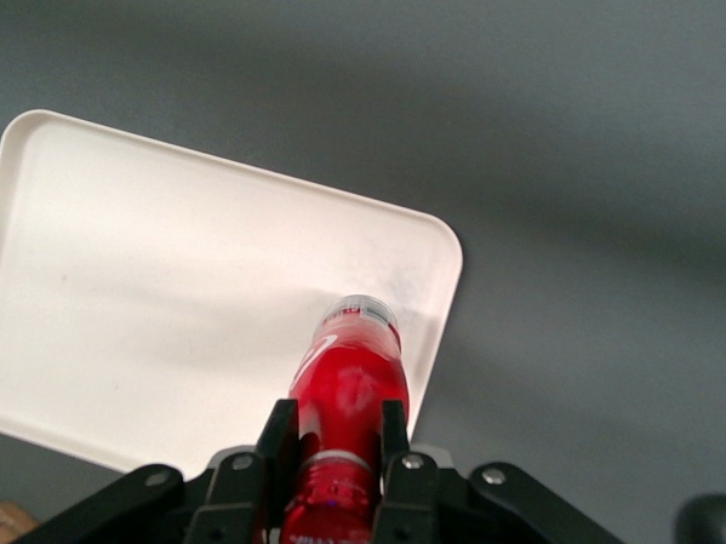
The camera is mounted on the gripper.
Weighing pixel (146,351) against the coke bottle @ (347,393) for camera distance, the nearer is the coke bottle @ (347,393).
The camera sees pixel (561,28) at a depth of 34 cm.
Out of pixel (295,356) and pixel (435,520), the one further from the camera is pixel (295,356).
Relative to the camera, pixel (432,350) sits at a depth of 36 cm.
